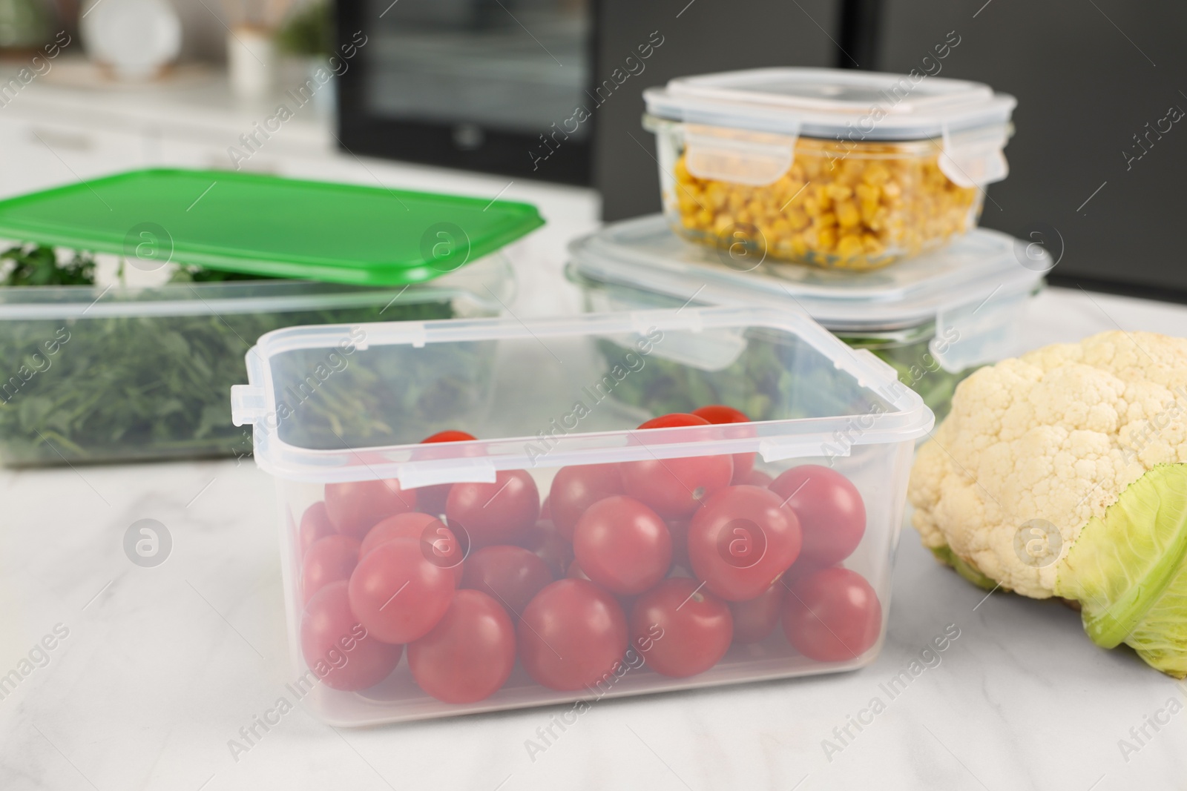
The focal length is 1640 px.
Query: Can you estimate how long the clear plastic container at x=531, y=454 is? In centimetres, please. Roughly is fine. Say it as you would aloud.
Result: nineteen centimetres
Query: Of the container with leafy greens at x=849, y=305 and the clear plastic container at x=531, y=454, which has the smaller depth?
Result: the clear plastic container
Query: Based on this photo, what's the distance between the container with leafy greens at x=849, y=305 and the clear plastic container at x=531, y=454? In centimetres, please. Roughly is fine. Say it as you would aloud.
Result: nineteen centimetres
